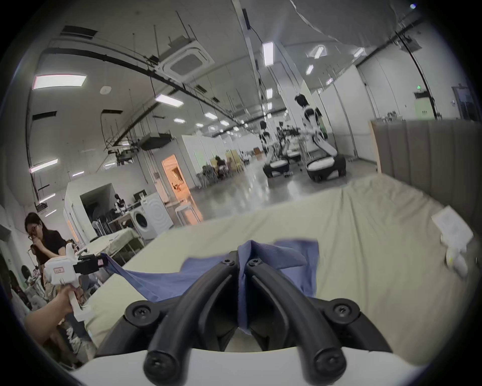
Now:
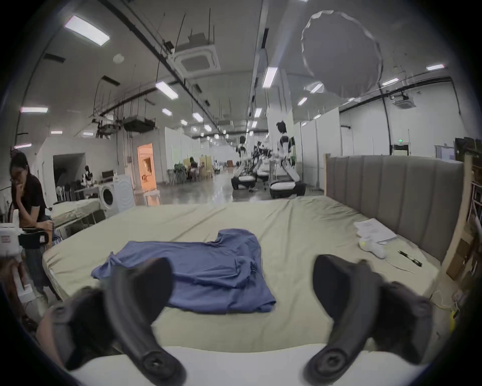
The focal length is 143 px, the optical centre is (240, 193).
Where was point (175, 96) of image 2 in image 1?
[180, 103]
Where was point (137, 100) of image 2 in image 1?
[145, 119]
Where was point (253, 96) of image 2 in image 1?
[259, 78]
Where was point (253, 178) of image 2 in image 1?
[285, 161]
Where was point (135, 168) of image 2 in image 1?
[165, 181]
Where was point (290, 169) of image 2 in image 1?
[323, 144]
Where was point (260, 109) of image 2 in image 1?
[270, 89]
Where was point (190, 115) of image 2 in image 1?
[202, 116]
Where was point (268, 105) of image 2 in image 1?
[278, 82]
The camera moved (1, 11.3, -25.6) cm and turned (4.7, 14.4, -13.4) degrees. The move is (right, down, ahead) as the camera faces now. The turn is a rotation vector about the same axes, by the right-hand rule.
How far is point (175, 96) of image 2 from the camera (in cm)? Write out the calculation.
Match in image 1: (180, 103)
Lens distortion: too large to triangulate
Depth by eye: about 403.6 cm
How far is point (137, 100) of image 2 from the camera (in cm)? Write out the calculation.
Match in image 1: (145, 119)
Lens distortion: too large to triangulate
Depth by eye: about 574.5 cm
